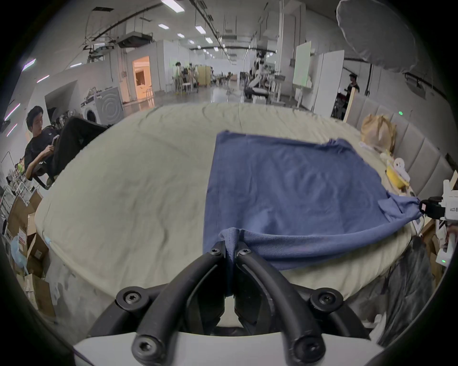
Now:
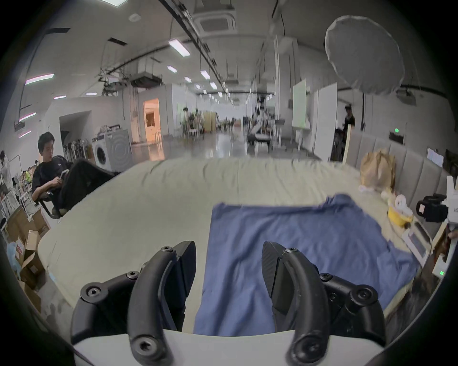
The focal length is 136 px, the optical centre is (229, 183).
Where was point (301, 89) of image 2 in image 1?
[305, 50]
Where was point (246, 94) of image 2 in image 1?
[244, 50]
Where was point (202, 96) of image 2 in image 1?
[196, 51]
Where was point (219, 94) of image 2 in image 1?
[215, 48]
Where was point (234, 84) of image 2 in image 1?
[232, 39]
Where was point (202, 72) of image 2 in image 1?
[197, 27]
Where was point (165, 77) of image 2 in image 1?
[156, 35]
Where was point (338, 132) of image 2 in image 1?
[340, 97]
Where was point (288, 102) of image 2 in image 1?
[289, 60]
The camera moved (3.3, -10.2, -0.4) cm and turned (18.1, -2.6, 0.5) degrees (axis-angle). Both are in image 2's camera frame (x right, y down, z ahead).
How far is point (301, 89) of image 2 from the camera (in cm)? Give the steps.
Same point in image 1: (305, 50)
Lens distortion: too large to triangulate
Depth ≈ 303.2 cm
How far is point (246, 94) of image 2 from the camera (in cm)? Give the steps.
Same point in image 1: (244, 50)
Lens distortion: too large to triangulate
Depth ≈ 613.8 cm
